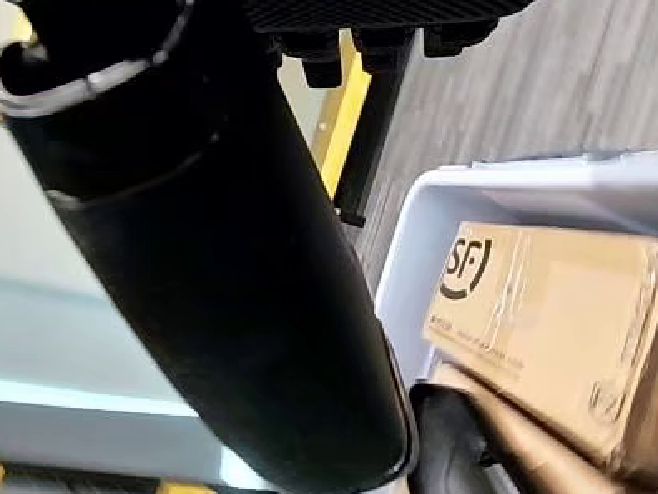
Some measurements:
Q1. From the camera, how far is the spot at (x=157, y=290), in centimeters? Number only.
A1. 6.5

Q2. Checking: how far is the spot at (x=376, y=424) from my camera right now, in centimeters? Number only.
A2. 9.4

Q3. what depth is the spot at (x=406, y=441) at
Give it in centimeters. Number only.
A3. 10.6

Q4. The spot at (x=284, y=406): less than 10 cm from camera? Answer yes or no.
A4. yes

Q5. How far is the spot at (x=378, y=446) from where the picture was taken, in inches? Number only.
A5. 3.8

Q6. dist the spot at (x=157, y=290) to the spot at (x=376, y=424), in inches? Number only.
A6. 2.0

